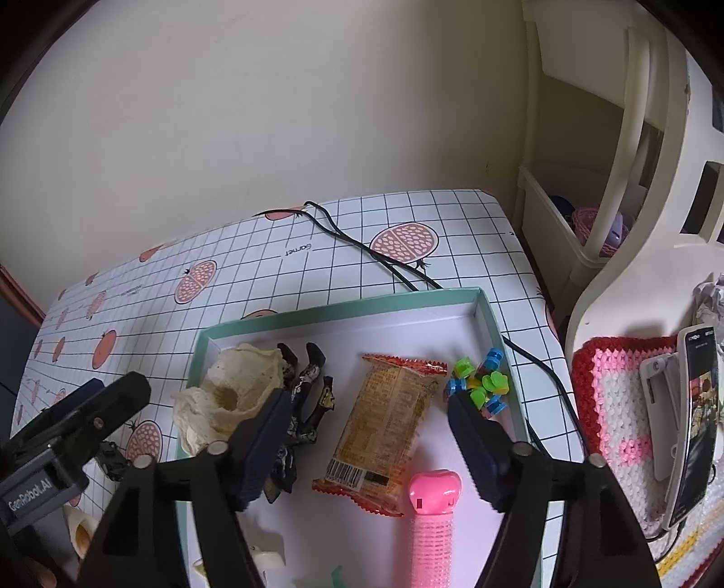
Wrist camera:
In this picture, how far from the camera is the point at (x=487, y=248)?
~249 mm
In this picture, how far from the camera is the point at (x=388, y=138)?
~324 mm
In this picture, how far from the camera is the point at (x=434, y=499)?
~116 mm
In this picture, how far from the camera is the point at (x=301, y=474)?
~159 mm
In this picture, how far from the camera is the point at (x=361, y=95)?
~273 mm
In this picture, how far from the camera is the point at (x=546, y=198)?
~263 mm
